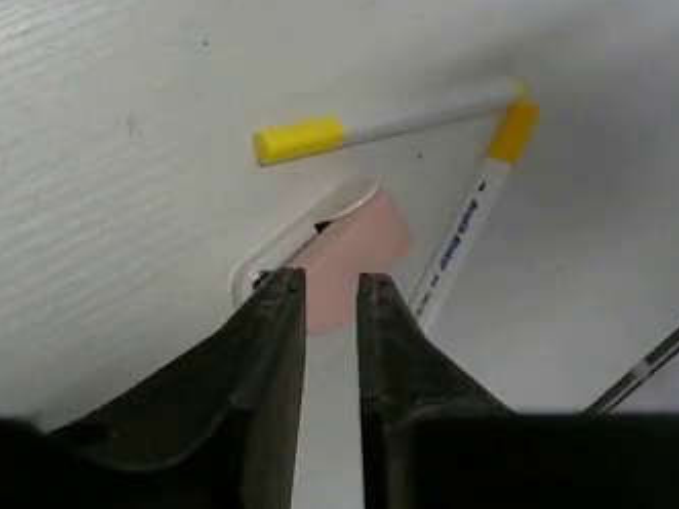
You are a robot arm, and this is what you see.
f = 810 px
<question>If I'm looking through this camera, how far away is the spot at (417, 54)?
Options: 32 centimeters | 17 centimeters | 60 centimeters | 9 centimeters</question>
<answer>32 centimeters</answer>
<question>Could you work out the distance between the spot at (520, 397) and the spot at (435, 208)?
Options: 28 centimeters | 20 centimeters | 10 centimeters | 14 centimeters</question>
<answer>10 centimeters</answer>
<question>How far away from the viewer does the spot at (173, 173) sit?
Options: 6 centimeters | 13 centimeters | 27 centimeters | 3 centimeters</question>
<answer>27 centimeters</answer>
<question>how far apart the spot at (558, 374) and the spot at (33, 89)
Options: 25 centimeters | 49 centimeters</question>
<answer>25 centimeters</answer>
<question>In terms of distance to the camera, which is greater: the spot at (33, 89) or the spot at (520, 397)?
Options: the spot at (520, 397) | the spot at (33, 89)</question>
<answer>the spot at (520, 397)</answer>
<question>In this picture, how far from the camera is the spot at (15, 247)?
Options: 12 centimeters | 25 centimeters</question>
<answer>25 centimeters</answer>
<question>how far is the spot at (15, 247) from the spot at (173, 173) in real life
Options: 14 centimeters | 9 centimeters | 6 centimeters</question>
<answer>6 centimeters</answer>
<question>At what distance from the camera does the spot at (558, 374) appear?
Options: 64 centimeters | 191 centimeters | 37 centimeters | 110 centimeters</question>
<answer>37 centimeters</answer>
